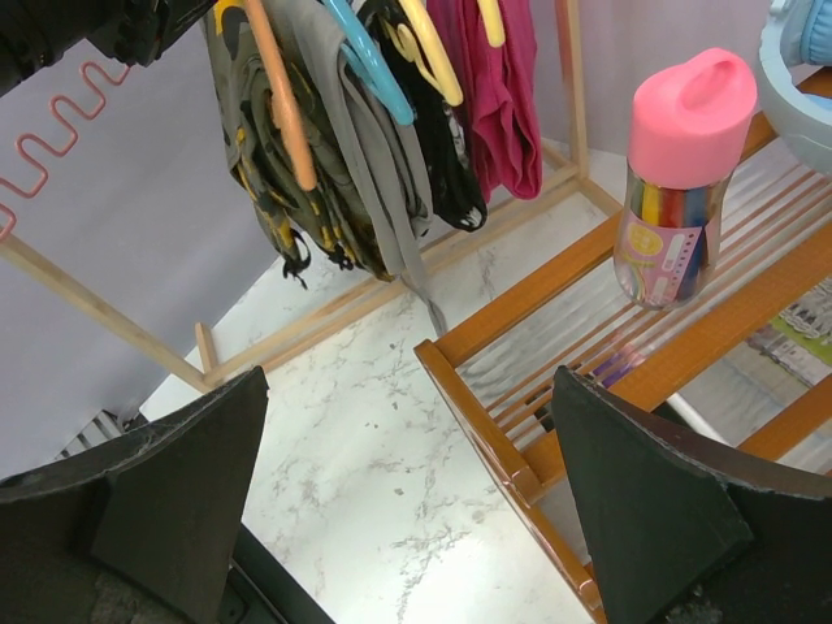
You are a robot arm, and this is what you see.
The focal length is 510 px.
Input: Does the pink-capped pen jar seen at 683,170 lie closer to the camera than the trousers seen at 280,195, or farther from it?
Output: Closer
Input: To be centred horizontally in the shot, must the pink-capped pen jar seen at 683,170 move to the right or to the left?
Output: Left
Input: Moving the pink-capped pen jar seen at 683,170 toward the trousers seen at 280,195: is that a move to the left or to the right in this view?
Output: Left
